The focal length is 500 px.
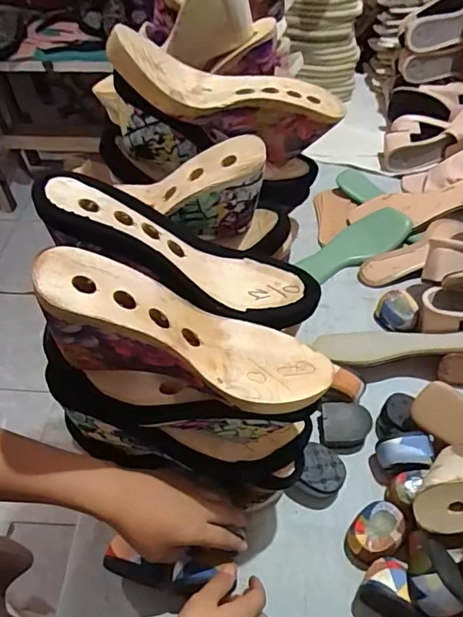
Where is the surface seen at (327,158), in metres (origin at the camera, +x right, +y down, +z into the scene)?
(0.185, -0.286, 0.982)

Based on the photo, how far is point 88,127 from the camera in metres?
2.241

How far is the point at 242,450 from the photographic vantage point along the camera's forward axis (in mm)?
460

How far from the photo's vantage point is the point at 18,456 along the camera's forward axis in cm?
40.2

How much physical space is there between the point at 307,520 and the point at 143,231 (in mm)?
357

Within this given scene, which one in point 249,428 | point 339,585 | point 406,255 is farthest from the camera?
point 406,255

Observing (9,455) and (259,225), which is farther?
(259,225)

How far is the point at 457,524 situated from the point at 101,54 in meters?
1.577

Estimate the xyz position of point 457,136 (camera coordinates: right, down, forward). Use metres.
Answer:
(0.410, -0.312, 0.920)

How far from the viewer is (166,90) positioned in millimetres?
517

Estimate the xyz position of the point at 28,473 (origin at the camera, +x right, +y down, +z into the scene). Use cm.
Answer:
(-16.1, 13.2, 39.7)

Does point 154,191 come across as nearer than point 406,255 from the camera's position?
Yes

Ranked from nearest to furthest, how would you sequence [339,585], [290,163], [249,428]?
[249,428] < [339,585] < [290,163]

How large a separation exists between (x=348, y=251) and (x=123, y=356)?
0.528 metres

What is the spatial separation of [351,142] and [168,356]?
83.1cm

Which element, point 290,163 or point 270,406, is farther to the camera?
point 290,163

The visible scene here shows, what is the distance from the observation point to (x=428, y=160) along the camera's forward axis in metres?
0.939

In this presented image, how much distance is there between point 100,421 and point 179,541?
0.125 m

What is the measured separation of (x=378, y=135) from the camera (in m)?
1.067

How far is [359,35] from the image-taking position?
1.233 metres

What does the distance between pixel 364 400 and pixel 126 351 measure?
1.246 ft

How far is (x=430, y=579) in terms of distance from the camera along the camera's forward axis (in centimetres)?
42.9

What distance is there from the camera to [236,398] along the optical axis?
388 millimetres
